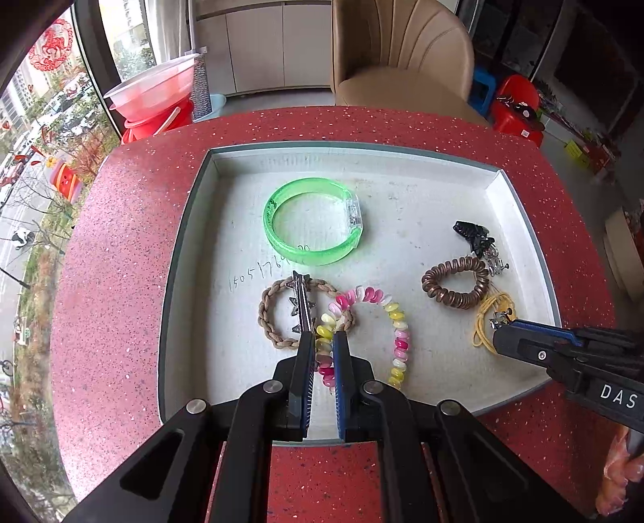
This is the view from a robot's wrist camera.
farthest of the spot at column 139, row 160 and the spot at column 244, row 285 = the spot at column 139, row 160
the spot at column 393, row 338 distance to camera = 15.9 cm
deeper of the spot at column 250, row 410 and the spot at column 307, row 64 = the spot at column 307, row 64
